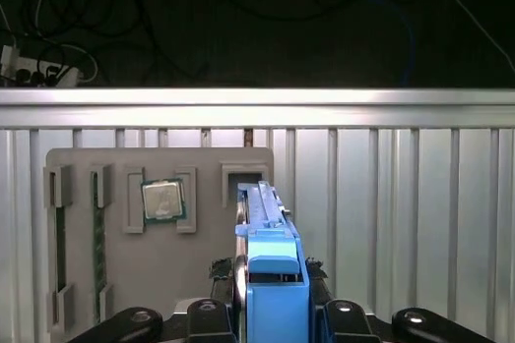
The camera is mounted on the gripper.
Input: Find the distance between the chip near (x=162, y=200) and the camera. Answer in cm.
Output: 34.4
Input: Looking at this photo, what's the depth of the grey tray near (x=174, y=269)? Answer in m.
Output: 0.359
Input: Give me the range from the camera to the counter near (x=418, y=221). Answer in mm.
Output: 374
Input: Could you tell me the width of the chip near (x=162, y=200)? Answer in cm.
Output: 3.6
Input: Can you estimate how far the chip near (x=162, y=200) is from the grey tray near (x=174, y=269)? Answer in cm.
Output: 6.9
